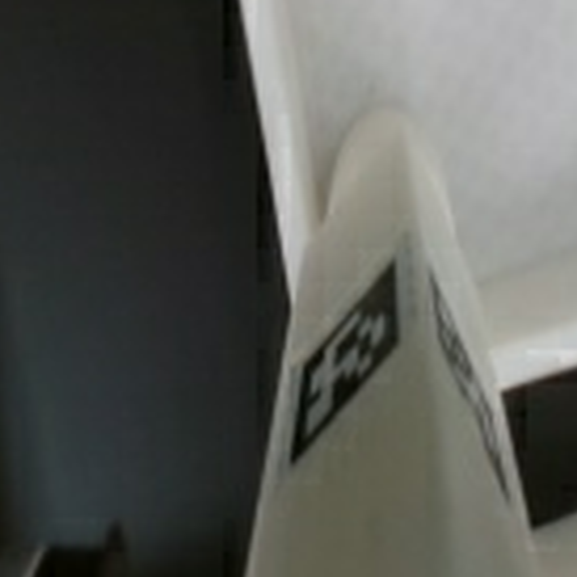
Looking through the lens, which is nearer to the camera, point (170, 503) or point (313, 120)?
point (313, 120)

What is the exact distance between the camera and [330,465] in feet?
0.29

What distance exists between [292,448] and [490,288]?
0.363 feet

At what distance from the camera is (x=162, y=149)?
198 millimetres

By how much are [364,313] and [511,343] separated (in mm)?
96

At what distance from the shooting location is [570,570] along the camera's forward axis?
19.1 cm

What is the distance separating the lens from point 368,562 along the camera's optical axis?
7.2cm

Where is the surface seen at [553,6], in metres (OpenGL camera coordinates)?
(0.073, 0.044, -0.175)

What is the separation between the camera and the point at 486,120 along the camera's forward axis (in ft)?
0.60

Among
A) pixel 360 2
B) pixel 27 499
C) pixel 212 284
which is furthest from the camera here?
pixel 27 499

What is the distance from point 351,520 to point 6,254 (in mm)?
162

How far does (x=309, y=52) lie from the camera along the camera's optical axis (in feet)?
0.61

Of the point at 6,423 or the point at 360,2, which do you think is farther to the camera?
the point at 6,423

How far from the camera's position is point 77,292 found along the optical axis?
0.691 ft

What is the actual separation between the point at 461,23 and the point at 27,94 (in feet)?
0.41

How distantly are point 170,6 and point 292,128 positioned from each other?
4.3cm

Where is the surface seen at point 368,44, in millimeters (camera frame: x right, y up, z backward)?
(22, 39, -184)

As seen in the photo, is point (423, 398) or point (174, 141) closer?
point (423, 398)

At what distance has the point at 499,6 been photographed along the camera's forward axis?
0.18 m

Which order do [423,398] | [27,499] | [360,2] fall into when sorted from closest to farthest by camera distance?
[423,398] < [360,2] < [27,499]

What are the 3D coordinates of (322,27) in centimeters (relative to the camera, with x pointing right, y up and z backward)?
(0.9, 4.1, -18.5)

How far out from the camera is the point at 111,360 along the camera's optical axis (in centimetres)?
21.4

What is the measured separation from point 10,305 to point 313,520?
156mm
